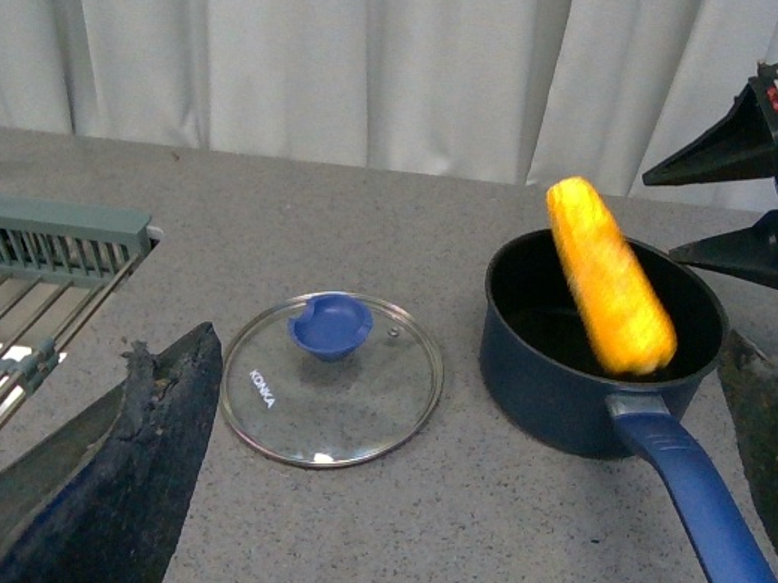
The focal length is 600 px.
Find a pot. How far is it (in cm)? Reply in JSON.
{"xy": [546, 380], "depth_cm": 38.0}
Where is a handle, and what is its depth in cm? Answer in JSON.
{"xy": [732, 559], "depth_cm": 24.8}
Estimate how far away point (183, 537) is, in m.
0.346
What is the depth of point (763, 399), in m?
0.087
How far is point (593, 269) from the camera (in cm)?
38.2
